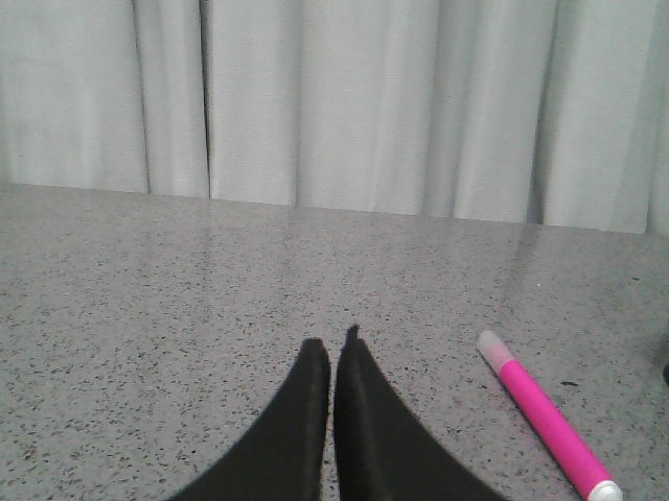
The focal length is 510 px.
Is the pen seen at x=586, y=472 still farther away than 10 centimetres along the line the tool tip is pointing? Reply YES or NO.
NO

What's the left-right and up-down distance between where the gripper is pointing and the pen? No need to be exact. Use a full sentence.
The sideways and vertical offset from the gripper's axis to the pen is 11 centimetres right and 11 centimetres down.

